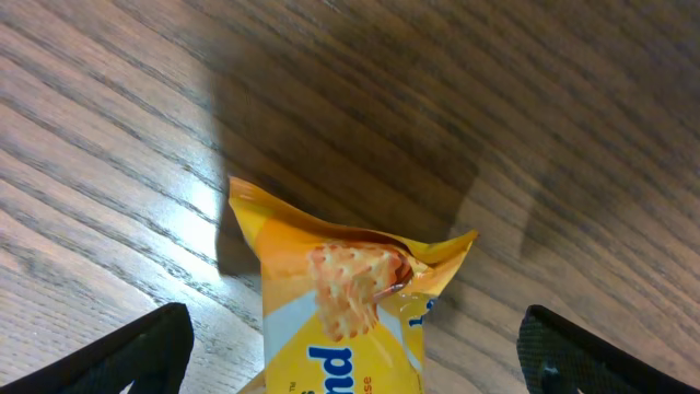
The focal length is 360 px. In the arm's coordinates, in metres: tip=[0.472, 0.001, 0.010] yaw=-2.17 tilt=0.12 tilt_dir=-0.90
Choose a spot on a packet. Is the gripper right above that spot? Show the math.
Packet: pixel (356, 280)
Spot straight below the gripper: (349, 323)
Error right in the image ≈ 0.001 m
Error up in the image ≈ 0.019 m
Image right, in the arm's axes = (cos(yaw), sin(yaw)) = (cos(-2.17), sin(-2.17)) = (-0.564, -0.826)
Image up, in the arm's axes = (-sin(yaw), cos(yaw)) = (0.826, -0.564)
Move = error right × image right + error up × image up = 0.001 × (-0.564, -0.826) + 0.019 × (0.826, -0.564) = (0.015, -0.012) m
Target = tip + move = (0.472, 0.001) + (0.015, -0.012) = (0.487, -0.011) m
Length of the move = √(0.015² + (-0.012)²) = 0.019 m
Lined up (within 0.02 m)? 0.019 < 0.02, so yes
